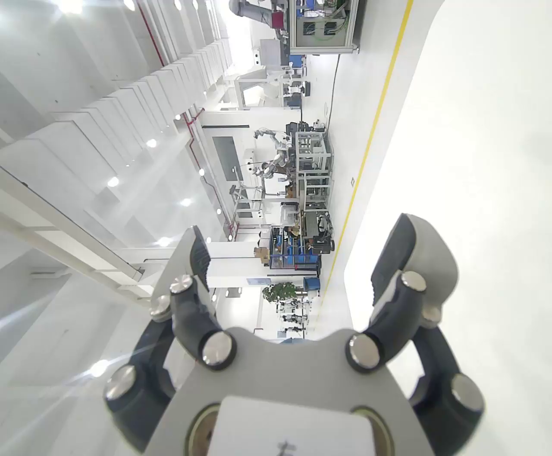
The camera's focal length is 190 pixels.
closer to camera (pixel <517, 166> vs pixel <102, 216>):
pixel <517, 166>
pixel <259, 132> depth value:
5.96 m
depth difference (pixel <177, 74> farther than pixel <94, 340>):
0.65 m
range to pixel <105, 226>:
3.23 m
pixel <301, 90> distance to camera:
5.80 m
dist pixel <301, 90> to pixel <517, 166>:
6.67 m
